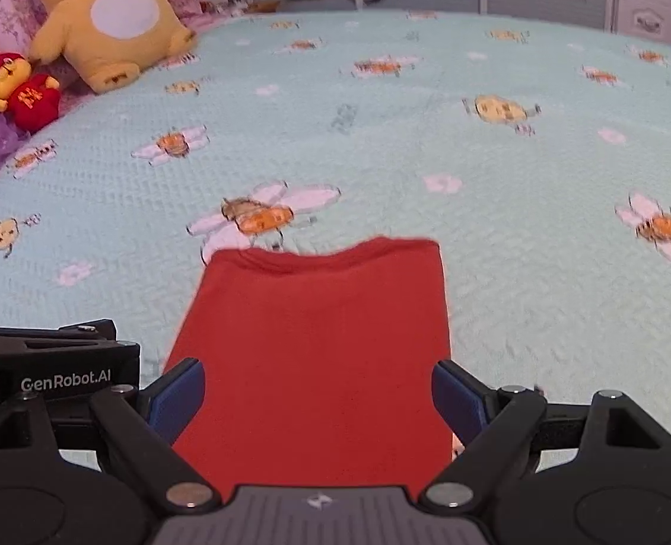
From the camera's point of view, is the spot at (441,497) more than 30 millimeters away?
Yep.

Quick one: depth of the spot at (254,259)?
468 millimeters.

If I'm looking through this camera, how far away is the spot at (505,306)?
401 millimeters.

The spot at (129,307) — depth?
453 millimeters.

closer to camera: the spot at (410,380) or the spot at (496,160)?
The spot at (410,380).

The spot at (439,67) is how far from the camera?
872 millimeters.

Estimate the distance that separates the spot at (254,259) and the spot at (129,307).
152 millimeters.

